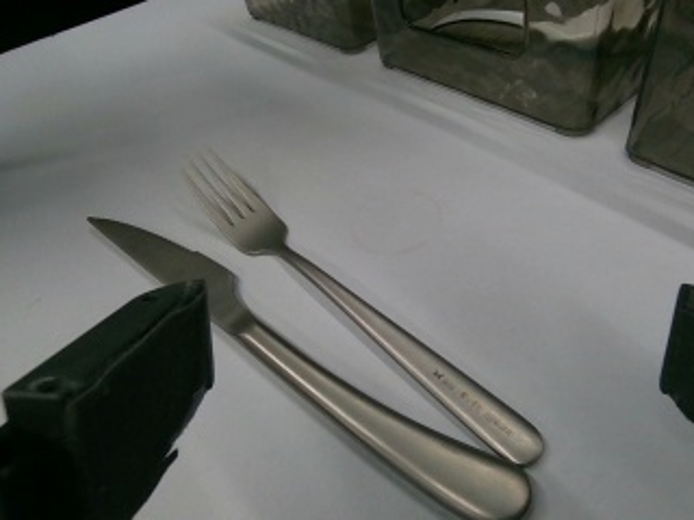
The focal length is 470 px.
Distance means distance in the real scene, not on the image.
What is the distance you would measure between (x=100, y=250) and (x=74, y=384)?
20.1 cm

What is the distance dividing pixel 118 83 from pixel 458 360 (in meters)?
0.347

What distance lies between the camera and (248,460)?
14.7 cm

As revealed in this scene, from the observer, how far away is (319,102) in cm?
28.2

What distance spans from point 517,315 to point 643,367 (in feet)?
0.132

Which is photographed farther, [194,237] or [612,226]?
[194,237]

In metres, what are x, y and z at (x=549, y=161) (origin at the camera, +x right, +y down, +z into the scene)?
(0.090, -0.044, 0.201)

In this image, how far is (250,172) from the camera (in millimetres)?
251

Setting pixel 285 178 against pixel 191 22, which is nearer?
pixel 285 178

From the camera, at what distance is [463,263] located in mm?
176

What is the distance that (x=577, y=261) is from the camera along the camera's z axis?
0.164 m

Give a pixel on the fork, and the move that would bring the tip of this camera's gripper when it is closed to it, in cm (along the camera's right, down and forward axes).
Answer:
(363, 315), offset (-1.2, 1.4, 6.0)

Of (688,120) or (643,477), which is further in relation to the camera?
(688,120)

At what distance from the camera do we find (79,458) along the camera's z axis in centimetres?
5.5

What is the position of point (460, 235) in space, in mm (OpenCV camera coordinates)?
(46, -10, 186)

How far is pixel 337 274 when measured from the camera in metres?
0.189

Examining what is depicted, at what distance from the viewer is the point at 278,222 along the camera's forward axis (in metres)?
0.214
